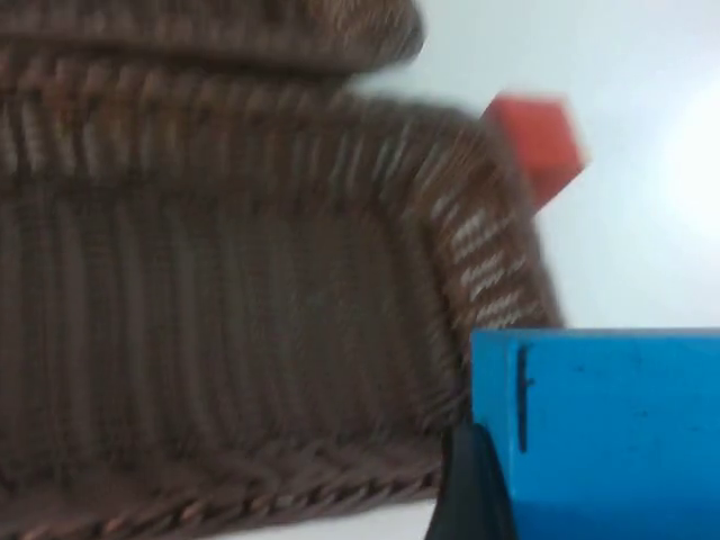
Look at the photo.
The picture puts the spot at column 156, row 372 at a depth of 0.298 m.
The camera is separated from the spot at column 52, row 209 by 0.313 m.
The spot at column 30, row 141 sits 0.299 m from the camera.
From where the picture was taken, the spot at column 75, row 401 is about 0.280 m away.
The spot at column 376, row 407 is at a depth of 0.327 m.
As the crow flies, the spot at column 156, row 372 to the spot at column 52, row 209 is 0.090 m.
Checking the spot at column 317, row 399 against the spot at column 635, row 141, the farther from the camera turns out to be the spot at column 635, row 141.
